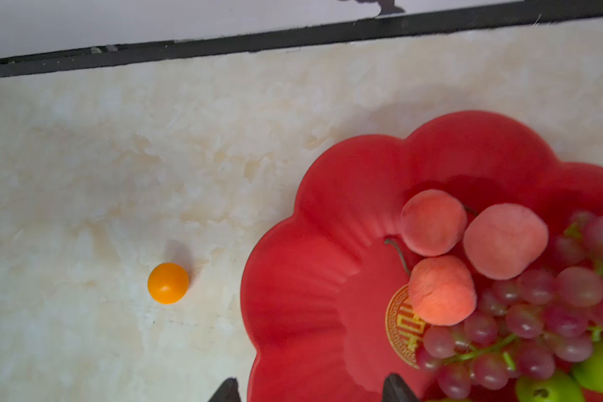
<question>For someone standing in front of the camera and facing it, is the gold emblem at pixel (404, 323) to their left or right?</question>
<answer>left</answer>
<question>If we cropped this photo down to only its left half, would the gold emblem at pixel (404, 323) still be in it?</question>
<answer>no</answer>
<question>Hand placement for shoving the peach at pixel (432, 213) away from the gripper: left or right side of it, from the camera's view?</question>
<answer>left</answer>
